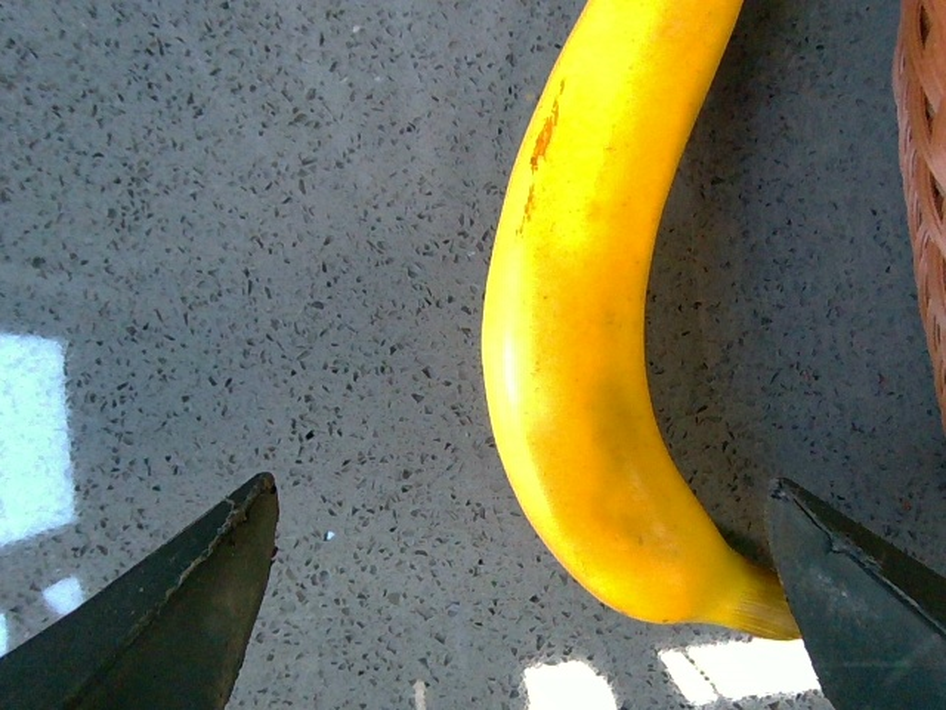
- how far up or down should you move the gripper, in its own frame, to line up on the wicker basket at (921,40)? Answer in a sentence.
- You need 67 millimeters up.
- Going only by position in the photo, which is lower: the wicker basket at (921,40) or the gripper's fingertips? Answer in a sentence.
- In the photo, the gripper's fingertips appear lower than the wicker basket at (921,40).
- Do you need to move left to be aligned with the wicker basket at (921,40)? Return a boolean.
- False
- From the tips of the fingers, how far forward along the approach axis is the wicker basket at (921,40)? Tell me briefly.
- The wicker basket at (921,40): 63 millimeters.
